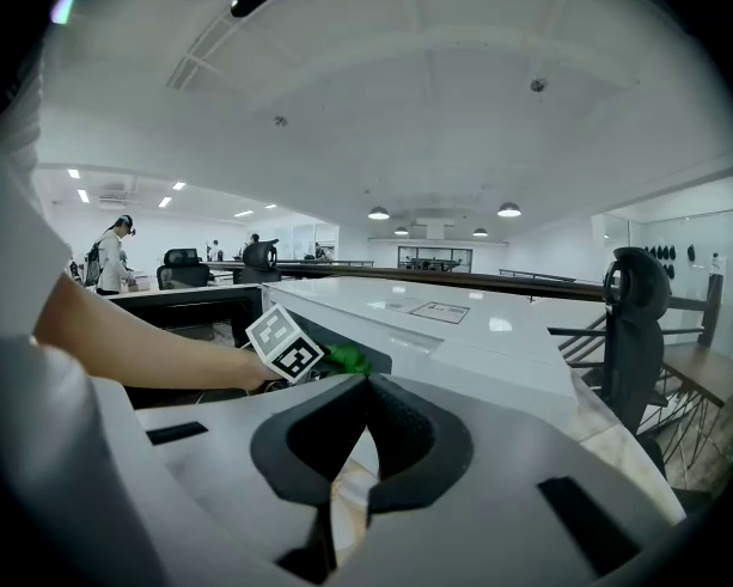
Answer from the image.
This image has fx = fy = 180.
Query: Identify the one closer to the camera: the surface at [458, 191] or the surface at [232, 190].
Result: Out of the surface at [458, 191] and the surface at [232, 190], closest to the camera is the surface at [232, 190].
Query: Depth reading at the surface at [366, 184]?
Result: The distance between the camera and the surface at [366, 184] comes out to 463 cm.
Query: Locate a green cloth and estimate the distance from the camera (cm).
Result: [343, 360], 37 cm
